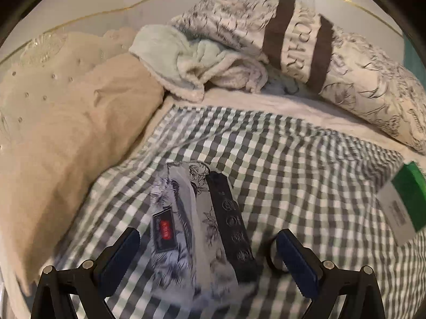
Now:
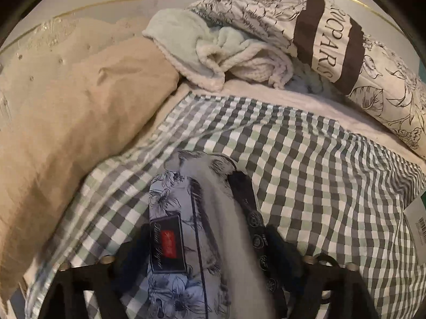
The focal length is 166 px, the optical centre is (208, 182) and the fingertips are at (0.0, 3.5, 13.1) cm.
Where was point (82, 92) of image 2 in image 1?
[82, 114]
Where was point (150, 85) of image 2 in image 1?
[139, 102]
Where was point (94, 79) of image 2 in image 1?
[90, 101]
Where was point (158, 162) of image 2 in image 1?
[149, 169]
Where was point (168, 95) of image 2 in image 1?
[155, 108]
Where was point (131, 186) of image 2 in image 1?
[129, 189]
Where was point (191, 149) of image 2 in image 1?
[174, 158]
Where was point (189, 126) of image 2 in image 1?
[173, 137]
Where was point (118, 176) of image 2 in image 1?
[118, 181]
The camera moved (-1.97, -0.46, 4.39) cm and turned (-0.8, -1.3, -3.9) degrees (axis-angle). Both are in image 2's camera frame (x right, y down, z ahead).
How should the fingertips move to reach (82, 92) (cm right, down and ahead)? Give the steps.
Match in image 1: (82, 114)
Lens distortion: too large to triangulate
Estimated depth: about 13.7 cm
Right of the camera: about -15.3 cm
Down from the camera: about -10.9 cm
From the fingertips = (right, down, depth) - fingertips = (-15.3, -10.9, 13.7) - (0.0, 3.5, 13.1) = (-15.3, -14.4, 0.6) cm
Is that point where the fingertips would close? no
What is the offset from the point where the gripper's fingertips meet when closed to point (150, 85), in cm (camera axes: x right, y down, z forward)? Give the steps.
Match in image 1: (139, 102)
Lens distortion: too large to triangulate
Estimated depth: about 22.1 cm
Right of the camera: about -9.2 cm
Down from the camera: about -15.3 cm
From the fingertips = (right, down, depth) - fingertips = (-9.2, -15.3, 22.1) - (0.0, 3.5, 13.1) = (-9.2, -18.8, 9.0) cm
Is that point where the fingertips would close? no
